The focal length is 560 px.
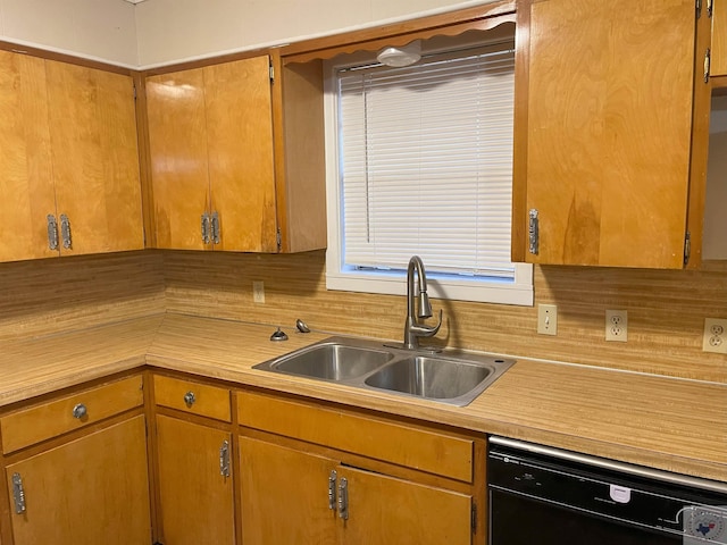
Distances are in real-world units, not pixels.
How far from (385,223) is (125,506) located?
5.05 ft

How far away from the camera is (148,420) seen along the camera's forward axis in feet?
7.38

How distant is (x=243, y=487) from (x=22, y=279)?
1348 millimetres

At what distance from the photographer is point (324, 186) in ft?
8.05

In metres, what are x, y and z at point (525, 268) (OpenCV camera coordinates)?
(0.59, -0.01, 2.02)

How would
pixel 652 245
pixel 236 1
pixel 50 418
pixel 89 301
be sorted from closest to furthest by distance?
pixel 652 245 → pixel 50 418 → pixel 236 1 → pixel 89 301

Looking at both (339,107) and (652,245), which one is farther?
(339,107)

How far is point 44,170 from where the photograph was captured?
218 cm

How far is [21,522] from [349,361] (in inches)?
49.5

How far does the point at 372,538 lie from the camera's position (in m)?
1.75

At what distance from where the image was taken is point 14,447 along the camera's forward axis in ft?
6.02

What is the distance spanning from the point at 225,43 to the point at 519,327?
1638 mm

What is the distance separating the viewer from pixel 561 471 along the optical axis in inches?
54.8

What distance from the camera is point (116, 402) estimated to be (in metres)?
2.12

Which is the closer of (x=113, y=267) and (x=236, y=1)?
(x=236, y=1)

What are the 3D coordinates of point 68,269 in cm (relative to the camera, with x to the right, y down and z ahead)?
(-137, -1, 259)

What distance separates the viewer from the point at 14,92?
81.6 inches

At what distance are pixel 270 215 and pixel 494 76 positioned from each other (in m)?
1.00

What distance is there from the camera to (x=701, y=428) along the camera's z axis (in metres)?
1.41

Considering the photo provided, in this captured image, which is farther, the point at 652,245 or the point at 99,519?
the point at 99,519

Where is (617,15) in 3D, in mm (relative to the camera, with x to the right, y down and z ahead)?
(685, -694, 1503)

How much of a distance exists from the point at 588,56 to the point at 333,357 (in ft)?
4.67

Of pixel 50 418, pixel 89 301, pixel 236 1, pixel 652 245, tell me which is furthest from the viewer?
pixel 89 301
